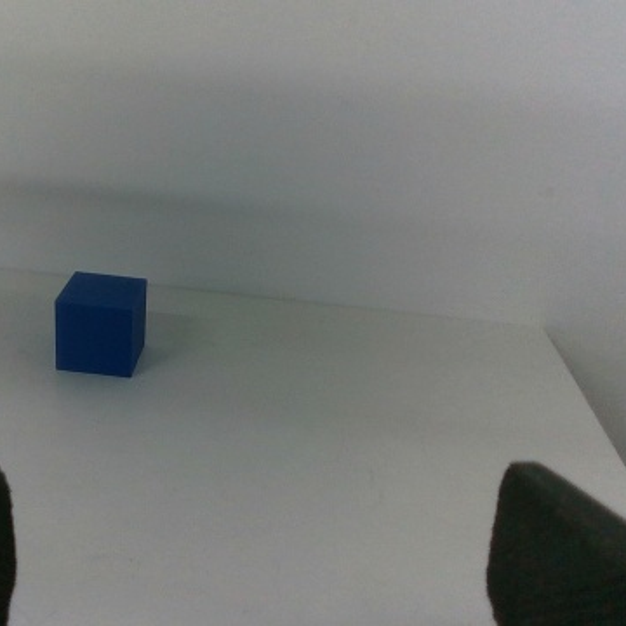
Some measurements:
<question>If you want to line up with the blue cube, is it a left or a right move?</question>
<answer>left</answer>
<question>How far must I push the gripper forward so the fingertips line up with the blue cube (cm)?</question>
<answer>36.5 centimeters</answer>
